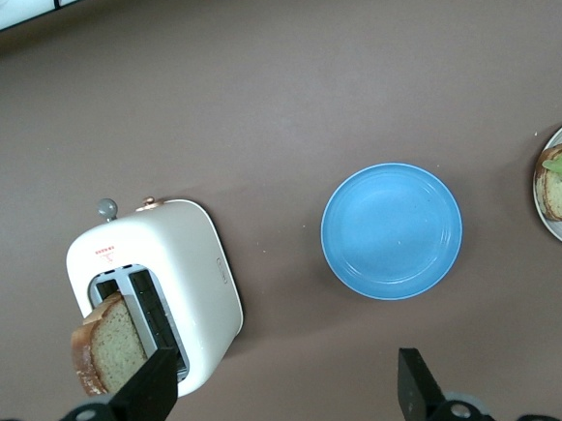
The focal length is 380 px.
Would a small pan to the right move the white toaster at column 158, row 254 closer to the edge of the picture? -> yes
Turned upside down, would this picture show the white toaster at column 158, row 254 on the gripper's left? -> no
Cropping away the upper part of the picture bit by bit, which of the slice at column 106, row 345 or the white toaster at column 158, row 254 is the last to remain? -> the slice
